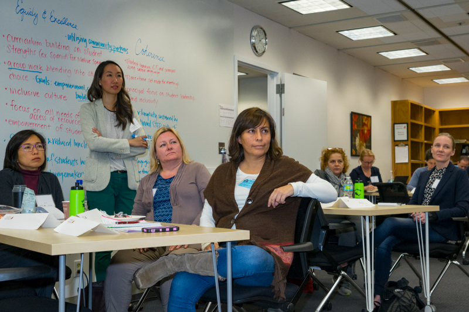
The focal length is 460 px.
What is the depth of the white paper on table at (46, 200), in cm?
248.4
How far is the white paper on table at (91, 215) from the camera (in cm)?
177.1
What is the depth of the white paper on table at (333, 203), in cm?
306.6
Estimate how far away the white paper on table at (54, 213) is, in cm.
222.1
